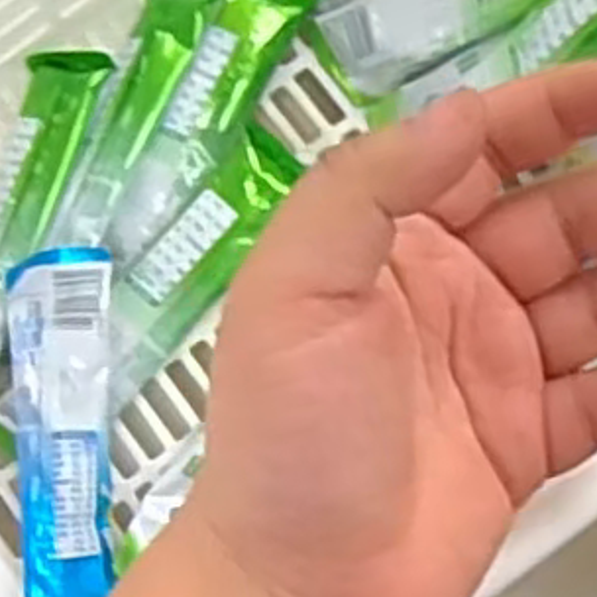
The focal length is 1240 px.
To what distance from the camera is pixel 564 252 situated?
0.868ft

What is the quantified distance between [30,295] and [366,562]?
285mm

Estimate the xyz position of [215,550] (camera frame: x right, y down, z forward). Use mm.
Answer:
(-15, 47, 227)

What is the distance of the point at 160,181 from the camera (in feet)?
1.68

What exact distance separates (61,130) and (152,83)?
42 mm

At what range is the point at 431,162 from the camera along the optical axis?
21.7 centimetres

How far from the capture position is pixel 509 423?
0.873 ft

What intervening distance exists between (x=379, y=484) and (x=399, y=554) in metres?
0.02

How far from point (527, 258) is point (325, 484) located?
0.244ft

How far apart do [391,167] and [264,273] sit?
0.03 m

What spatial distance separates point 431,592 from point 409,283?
61 mm

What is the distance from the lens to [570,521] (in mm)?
285

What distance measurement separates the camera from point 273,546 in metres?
0.22

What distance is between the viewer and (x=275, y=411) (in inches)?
8.60

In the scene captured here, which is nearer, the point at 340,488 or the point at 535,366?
the point at 340,488

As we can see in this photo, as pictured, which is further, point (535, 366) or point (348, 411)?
point (535, 366)

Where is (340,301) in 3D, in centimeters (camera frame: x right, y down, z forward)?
(0.7, 0.1, 22.0)

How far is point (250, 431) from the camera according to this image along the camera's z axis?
8.73 inches

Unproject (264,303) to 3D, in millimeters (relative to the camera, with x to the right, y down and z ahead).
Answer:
(-6, 1, 218)

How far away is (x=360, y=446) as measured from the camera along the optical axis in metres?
0.22
